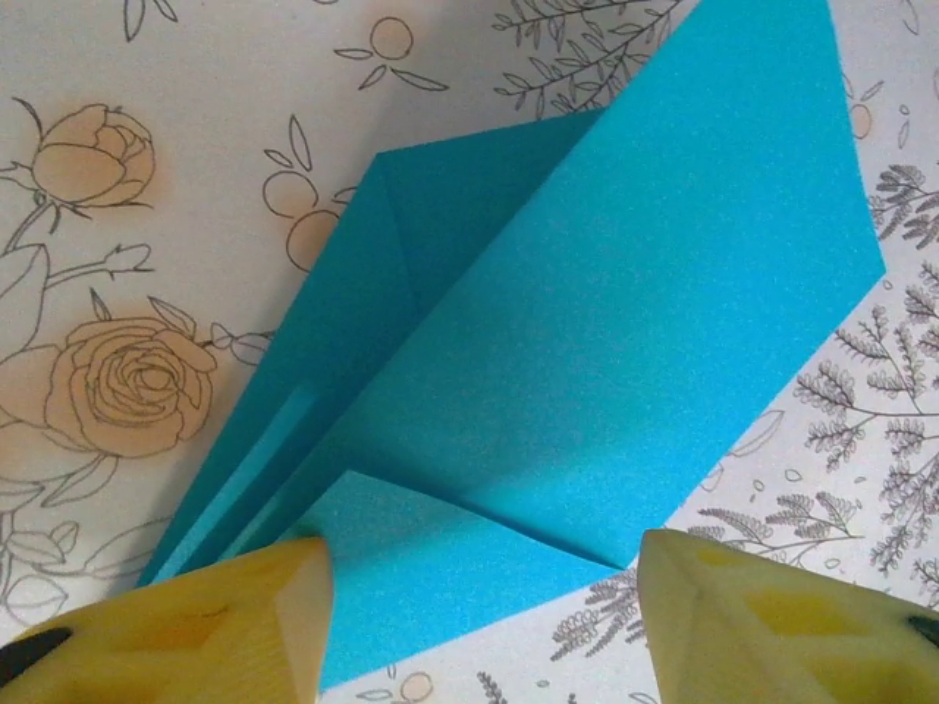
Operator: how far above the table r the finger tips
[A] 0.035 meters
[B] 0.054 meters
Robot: [A] 0.035 meters
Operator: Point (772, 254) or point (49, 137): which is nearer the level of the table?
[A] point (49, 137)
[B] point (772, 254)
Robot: [A] point (49, 137)
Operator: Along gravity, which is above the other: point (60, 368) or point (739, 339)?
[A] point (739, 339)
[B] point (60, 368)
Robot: [A] point (739, 339)
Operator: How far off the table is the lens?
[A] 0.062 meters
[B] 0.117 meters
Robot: [B] 0.117 meters
